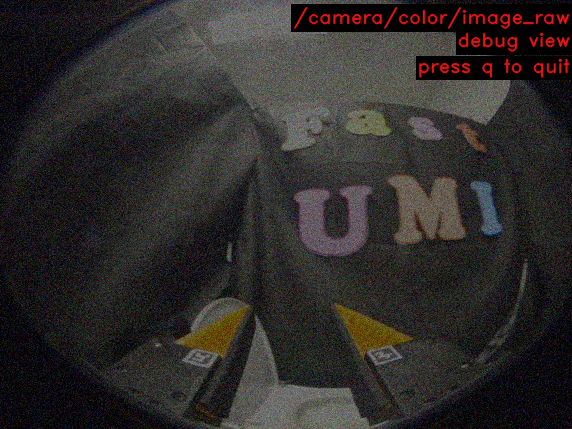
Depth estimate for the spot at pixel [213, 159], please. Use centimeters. 76.2 cm
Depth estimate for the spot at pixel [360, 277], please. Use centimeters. 57.7 cm
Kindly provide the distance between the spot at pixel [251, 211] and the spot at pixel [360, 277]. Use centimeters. 52.8 cm
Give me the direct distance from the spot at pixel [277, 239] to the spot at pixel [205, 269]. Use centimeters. 31.0 cm
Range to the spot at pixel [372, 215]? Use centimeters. 66.6 cm
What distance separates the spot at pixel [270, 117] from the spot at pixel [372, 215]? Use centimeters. 105.4 cm
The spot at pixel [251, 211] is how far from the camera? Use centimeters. 81.7 cm
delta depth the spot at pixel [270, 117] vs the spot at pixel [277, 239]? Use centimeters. 44.3 cm
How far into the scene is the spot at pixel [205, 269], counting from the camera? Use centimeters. 58.5 cm
